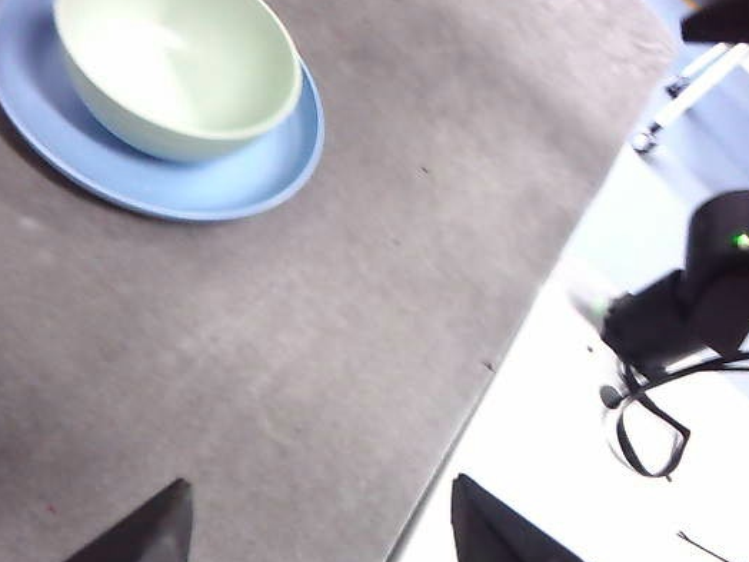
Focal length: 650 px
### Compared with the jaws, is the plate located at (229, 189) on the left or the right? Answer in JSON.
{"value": "left"}

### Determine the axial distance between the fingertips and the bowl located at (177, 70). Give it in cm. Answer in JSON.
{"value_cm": 35.2}

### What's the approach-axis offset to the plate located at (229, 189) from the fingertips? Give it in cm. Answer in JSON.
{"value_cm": 30.0}

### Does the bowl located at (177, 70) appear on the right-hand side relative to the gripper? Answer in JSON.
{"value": false}

